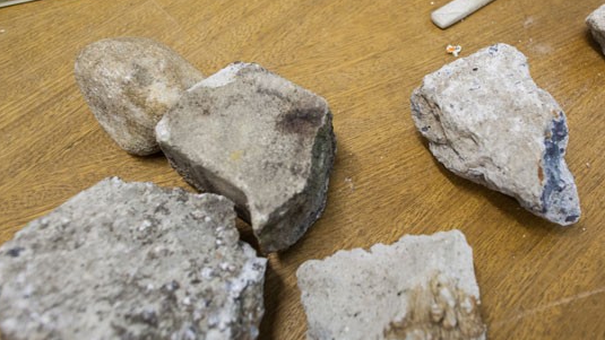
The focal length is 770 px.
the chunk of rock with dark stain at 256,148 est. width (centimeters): 13.7
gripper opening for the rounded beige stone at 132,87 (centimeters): 10.0
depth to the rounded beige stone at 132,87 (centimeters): 61.9
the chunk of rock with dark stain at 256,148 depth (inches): 22.6
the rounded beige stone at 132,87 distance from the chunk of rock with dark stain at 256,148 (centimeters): 12.3
